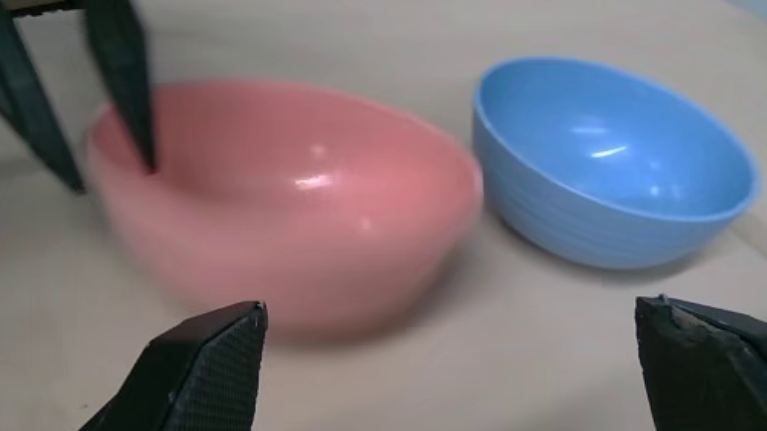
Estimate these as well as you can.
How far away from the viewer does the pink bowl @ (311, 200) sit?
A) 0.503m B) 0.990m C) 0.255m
C
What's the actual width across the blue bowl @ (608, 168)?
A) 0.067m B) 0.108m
B
